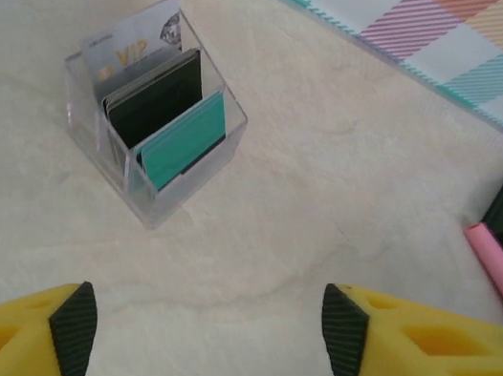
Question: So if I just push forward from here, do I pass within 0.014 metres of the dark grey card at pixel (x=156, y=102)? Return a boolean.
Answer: False

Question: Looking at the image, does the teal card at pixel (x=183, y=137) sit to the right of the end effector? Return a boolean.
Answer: False

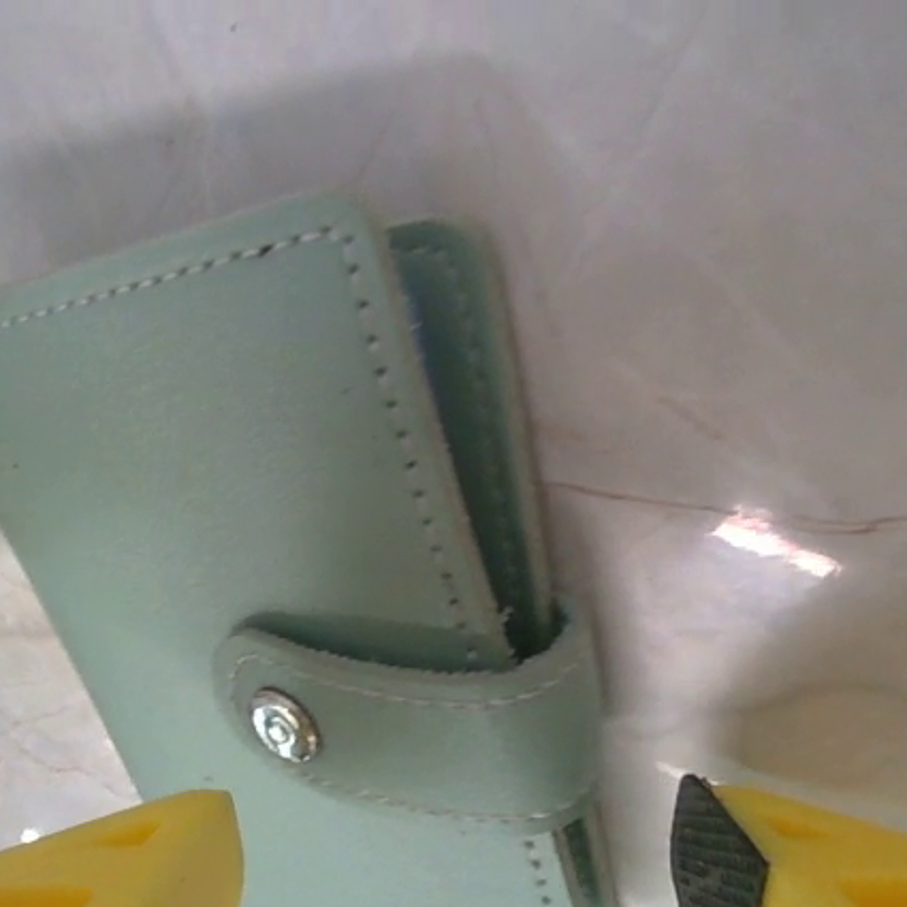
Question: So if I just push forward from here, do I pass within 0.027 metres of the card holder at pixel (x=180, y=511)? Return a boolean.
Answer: False

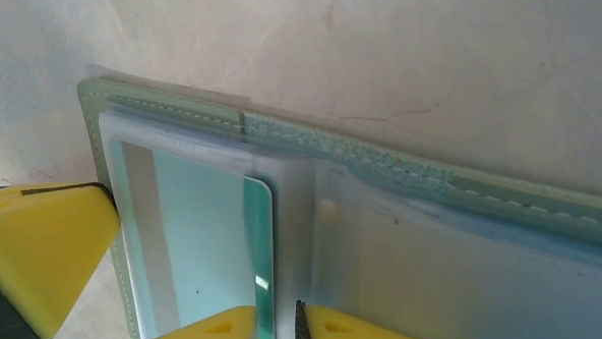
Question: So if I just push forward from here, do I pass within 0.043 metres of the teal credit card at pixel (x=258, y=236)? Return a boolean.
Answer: True

